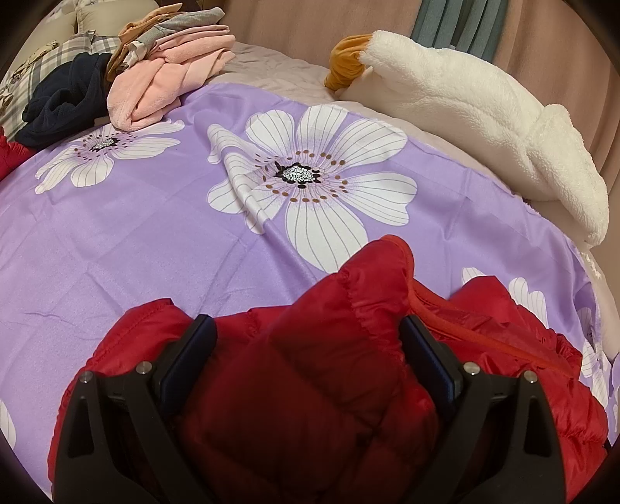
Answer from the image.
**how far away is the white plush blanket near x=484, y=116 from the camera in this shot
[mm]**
211 mm

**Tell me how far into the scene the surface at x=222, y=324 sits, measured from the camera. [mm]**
117 mm

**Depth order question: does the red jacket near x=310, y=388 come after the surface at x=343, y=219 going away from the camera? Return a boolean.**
False

